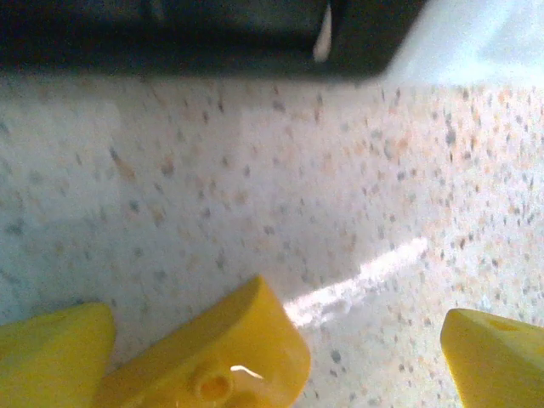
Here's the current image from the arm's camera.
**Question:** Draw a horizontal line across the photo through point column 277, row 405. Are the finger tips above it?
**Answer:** yes

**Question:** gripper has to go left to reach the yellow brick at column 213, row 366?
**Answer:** yes

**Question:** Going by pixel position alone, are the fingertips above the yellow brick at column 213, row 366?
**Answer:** yes

